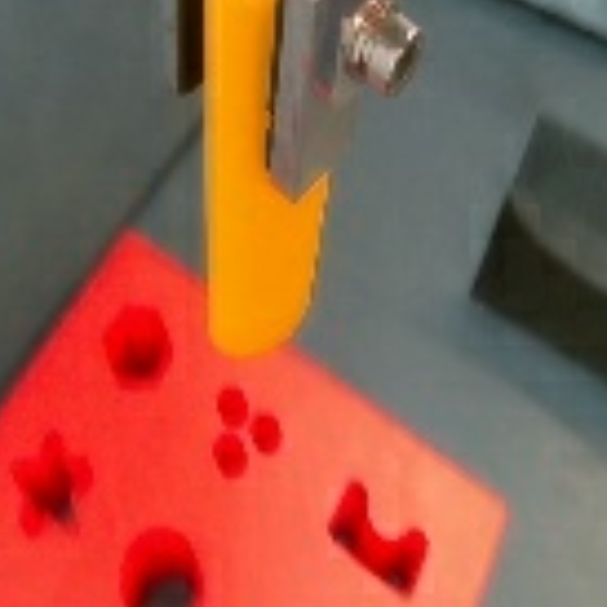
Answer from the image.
The surface at (409, 374) is at a depth of 0.432 metres.
The surface at (19, 259) has a depth from the camera of 0.402 metres.
In camera coordinates, the surface at (502, 538) has a depth of 0.395 metres.
Looking through the camera, the surface at (210, 569) is about 0.321 metres away.
